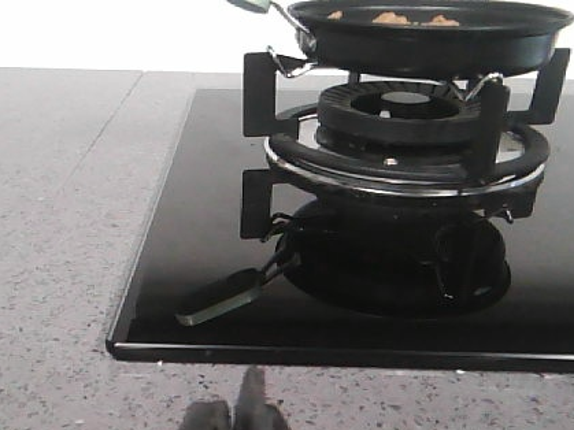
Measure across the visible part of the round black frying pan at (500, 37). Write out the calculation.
Actual span ≈ 13.7 cm
Opposite edges: (299, 39), (555, 39)
Apparent span = 555 - 299 = 256 px
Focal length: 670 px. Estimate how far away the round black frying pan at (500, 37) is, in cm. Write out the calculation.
Depth = focal length * actual span / apparent span = 670 * 13.7 / 256 = 35.9 cm
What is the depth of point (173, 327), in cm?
25.7
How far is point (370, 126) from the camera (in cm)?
39.2
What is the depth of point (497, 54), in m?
0.35
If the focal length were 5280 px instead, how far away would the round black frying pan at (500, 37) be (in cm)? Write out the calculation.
Depth = focal length * actual span / apparent span = 5280 * 13.7 / 256 = 282.6 cm
